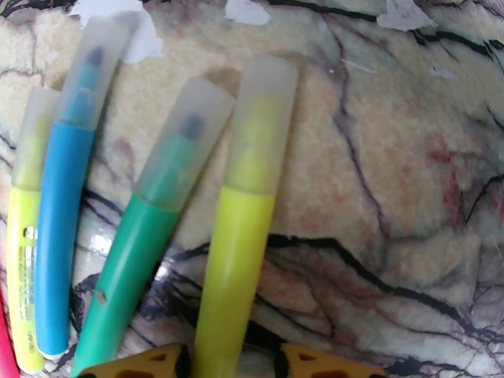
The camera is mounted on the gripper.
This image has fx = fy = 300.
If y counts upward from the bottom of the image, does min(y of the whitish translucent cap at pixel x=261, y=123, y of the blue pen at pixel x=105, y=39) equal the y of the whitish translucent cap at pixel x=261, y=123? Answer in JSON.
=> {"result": "yes"}
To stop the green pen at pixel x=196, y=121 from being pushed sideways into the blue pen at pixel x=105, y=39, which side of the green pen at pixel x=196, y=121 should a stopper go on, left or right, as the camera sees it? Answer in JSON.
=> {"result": "left"}
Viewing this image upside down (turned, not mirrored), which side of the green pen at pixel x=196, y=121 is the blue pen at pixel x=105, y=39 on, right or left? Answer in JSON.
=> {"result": "right"}
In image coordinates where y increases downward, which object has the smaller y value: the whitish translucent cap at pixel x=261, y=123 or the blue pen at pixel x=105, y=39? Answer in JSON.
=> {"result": "the blue pen"}
